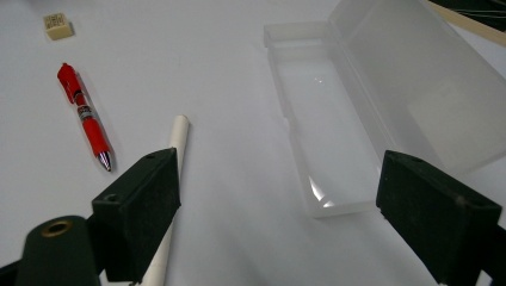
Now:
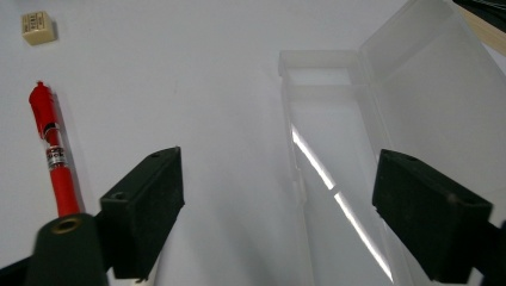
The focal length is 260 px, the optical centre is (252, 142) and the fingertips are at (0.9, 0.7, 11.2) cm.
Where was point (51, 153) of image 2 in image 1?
[82, 109]
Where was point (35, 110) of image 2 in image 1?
[63, 82]
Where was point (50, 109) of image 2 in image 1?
[76, 80]
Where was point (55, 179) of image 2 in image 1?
[87, 128]
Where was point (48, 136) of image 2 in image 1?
[77, 99]
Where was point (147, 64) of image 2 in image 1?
[153, 47]
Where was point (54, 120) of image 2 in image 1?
[80, 88]
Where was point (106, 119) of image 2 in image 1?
[124, 87]
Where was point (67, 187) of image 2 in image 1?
[98, 132]
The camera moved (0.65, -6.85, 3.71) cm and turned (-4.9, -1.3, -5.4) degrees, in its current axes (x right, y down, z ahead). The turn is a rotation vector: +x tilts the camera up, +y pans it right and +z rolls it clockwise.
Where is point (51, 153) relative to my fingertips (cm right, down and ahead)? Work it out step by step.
Same point in image 1: (82, 109)
Lens distortion: small
Without the rotation = (82, 109) rotated by (4.9, 1.3, 5.4) degrees = (92, 71)
Disparity in y = 71 - 153 = -82 px
Pixels from centre = 71 - 142 = -71 px
Depth = (focal length * move down - pixels from centre * move ahead) / disparity = (260 * (-6.85) - (-71) * 3.71) / (-82) = (-1781 - (-263.41)) / (-82) = -1517.59 / (-82) = 18.5 cm
Right of the camera = (x - centre x) * depth / focal length = (51 - 252) * 18.5 / 260 = -14.3 cm
Down from the camera = (y - centre y) * depth / focal length = (153 - 142) * 18.5 / 260 = 0.8 cm
From the fingertips = (right, down, depth) - fingertips = (-14.3, 0.8, 18.5) - (0.9, 0.7, 11.2) = (-15.2, 0.1, 7.3) cm
If I closed now, would that point be between the fingertips? no
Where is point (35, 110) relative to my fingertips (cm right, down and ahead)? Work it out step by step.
Same point in image 1: (63, 82)
Lens distortion: small
Without the rotation = (63, 82) rotated by (4.9, 1.3, 5.4) degrees = (75, 42)
Disparity in y = 42 - 110 = -68 px
Pixels from centre = 42 - 142 = -100 px
Depth = (focal length * move down - pixels from centre * move ahead) / disparity = (260 * (-6.85) - (-100) * 3.71) / (-68) = (-1781 - (-371)) / (-68) = -1410 / (-68) = 20.7 cm
Right of the camera ≈ -17.5 cm
Down from the camera ≈ -2.6 cm
From the fingertips = (right, down, depth) - fingertips = (-17.5, -2.6, 20.7) - (0.9, 0.7, 11.2) = (-18.4, -3.3, 9.5) cm
If I closed now, would that point be between the fingertips? no
